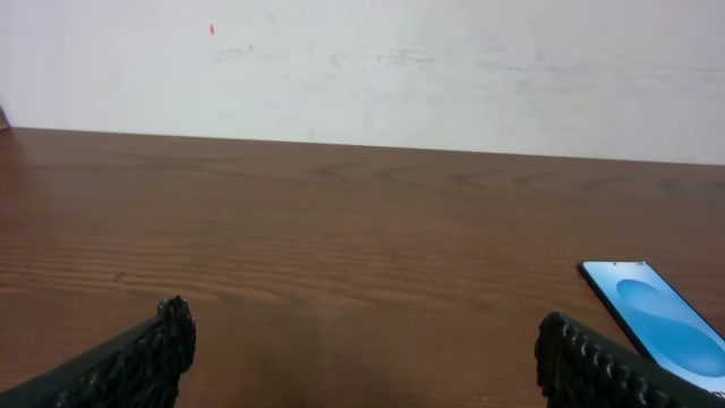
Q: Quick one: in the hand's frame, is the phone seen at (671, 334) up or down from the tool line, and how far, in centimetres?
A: 15.4 cm down
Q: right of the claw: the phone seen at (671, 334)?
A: yes
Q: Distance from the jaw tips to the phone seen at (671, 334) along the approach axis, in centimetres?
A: 15.0 cm
